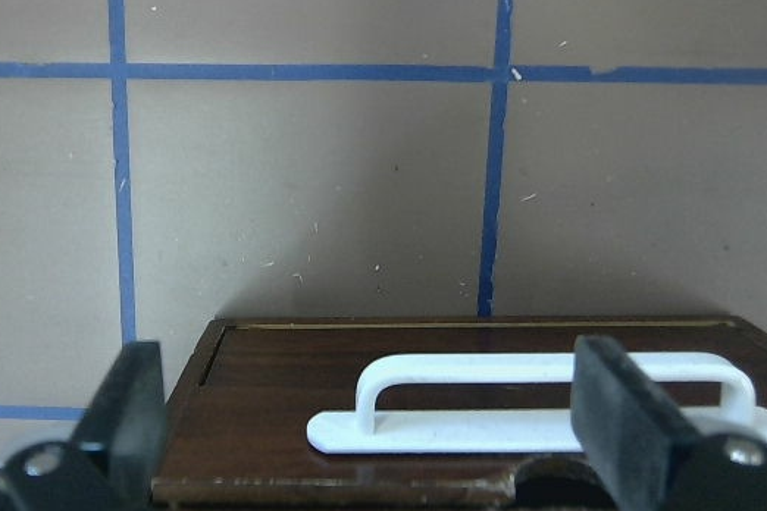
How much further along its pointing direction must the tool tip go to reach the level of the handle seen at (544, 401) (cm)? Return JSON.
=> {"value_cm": 15.9}
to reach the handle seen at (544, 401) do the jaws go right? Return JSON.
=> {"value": true}
